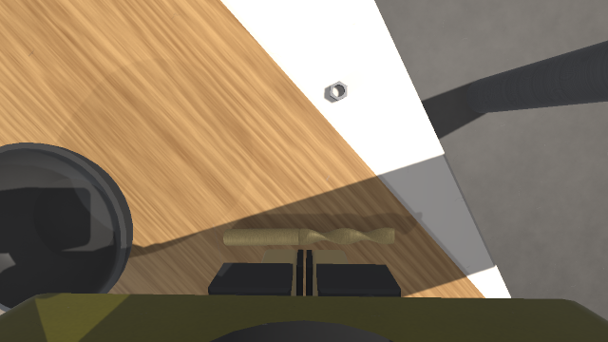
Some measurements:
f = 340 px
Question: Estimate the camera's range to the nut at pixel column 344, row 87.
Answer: About 19.5 cm.

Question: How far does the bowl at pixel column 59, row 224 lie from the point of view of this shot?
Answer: About 20.9 cm.

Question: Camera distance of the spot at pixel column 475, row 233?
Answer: About 20.8 cm.

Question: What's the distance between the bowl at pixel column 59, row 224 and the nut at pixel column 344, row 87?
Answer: About 19.1 cm.

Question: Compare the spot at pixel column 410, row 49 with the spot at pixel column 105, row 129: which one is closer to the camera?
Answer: The spot at pixel column 105, row 129.

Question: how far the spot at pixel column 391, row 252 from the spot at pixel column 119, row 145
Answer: About 17.8 cm.

